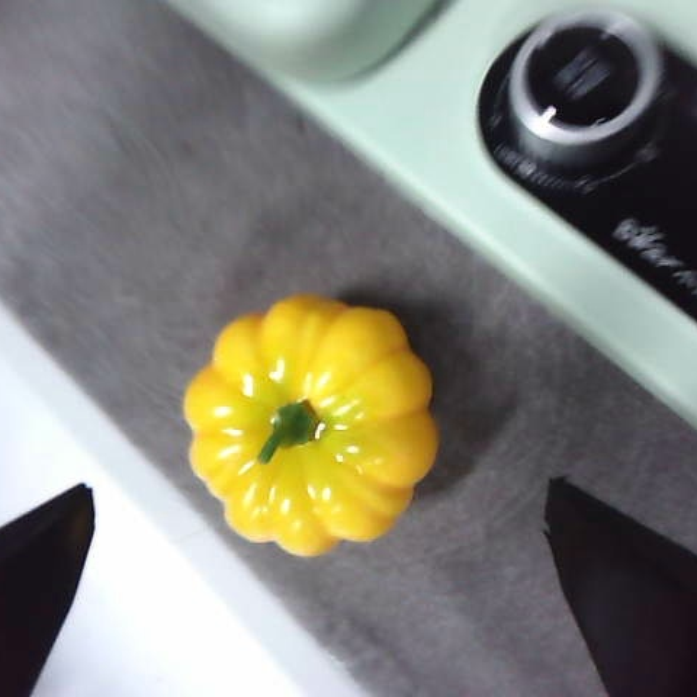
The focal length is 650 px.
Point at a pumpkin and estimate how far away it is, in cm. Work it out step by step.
Pixel: (311, 424)
Opposite edges: (294, 297), (329, 549)
Span in pixels = sqrt((329 - 294)^2 + (549 - 297)^2) = 254 px
Actual span ≈ 7.9 cm
Distance = focal length * actual span / span in pixels = 650 * 7.9 / 254 = 20.2 cm
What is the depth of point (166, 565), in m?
0.263
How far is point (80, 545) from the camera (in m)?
0.117
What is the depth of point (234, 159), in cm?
26.3
